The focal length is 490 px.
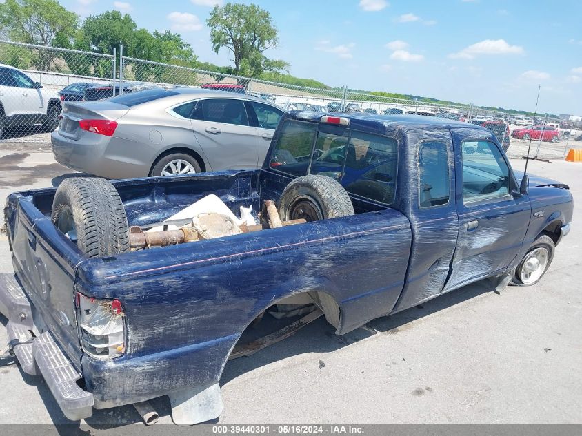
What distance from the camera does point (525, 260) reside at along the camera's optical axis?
520 centimetres

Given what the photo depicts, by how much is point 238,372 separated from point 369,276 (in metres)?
1.15

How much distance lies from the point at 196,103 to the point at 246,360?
15.7ft

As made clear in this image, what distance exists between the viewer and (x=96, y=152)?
6596mm

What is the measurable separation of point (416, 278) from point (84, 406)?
2.35m

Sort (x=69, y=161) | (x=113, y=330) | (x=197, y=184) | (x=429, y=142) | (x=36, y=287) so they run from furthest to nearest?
(x=69, y=161)
(x=197, y=184)
(x=429, y=142)
(x=36, y=287)
(x=113, y=330)

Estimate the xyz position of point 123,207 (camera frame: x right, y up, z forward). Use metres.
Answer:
(-1.00, 0.06, 2.90)

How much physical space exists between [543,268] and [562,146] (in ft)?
92.9

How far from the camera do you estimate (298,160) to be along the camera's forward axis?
14.5 ft

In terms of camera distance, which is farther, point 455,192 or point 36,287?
point 455,192

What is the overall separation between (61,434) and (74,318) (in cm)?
78

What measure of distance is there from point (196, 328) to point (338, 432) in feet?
3.67

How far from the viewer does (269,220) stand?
388 centimetres

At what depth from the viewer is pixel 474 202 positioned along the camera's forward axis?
3942 millimetres

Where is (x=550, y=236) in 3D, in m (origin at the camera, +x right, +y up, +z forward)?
(2.88, -0.21, 5.40)

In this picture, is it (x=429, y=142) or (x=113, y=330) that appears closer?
(x=113, y=330)

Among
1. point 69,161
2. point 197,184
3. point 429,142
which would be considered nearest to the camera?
point 429,142

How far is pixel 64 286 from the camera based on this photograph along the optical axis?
8.10 feet

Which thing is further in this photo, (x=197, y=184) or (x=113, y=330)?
(x=197, y=184)

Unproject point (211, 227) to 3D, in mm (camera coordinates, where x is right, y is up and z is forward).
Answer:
(-584, -71, 3565)

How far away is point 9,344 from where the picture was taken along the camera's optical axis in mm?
2980

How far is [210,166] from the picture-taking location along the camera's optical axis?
739 centimetres

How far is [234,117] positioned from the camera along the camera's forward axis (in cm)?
772
